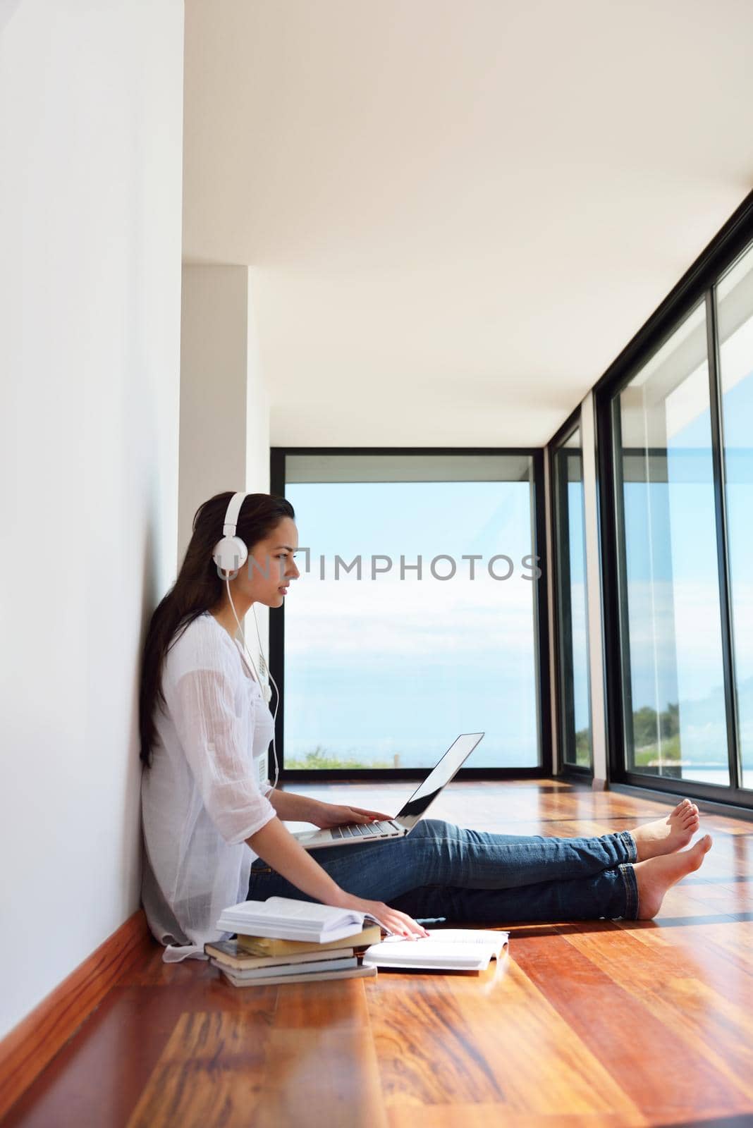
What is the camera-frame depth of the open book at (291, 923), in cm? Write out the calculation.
Edge pixels: (220, 913), (363, 925)
Actual size parallel to the image plane ≈ 21.9 cm
Size in the image = √((363 - 220)² + (925 - 913)²) = 144 px
Focal length ≈ 1020 px
Depth = focal length · actual size / size in the image = 1020 · 21.9 / 144 = 155.1 cm
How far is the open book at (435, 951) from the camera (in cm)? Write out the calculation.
Edge pixels: (366, 951), (502, 950)
Actual size parallel to the image plane ≈ 22.4 cm
Size in the image = √((502 - 366)² + (951 - 950)²) = 136 px
Depth = focal length · actual size / size in the image = 1020 · 22.4 / 136 = 168.0 cm
